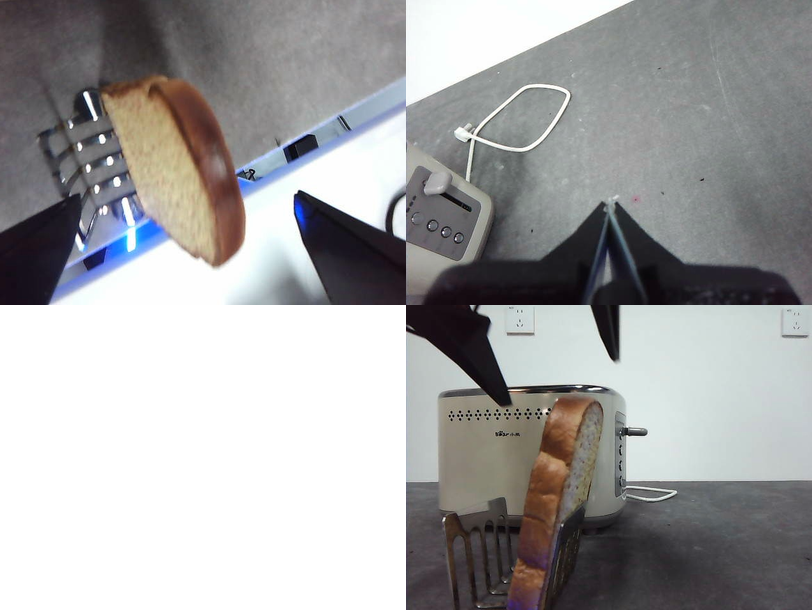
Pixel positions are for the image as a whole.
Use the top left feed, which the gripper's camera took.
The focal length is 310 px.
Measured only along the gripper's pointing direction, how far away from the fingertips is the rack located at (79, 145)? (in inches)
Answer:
About 4.8 in, forward only.
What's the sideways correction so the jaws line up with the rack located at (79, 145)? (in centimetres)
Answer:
Best guess: 8.8 cm to the left.
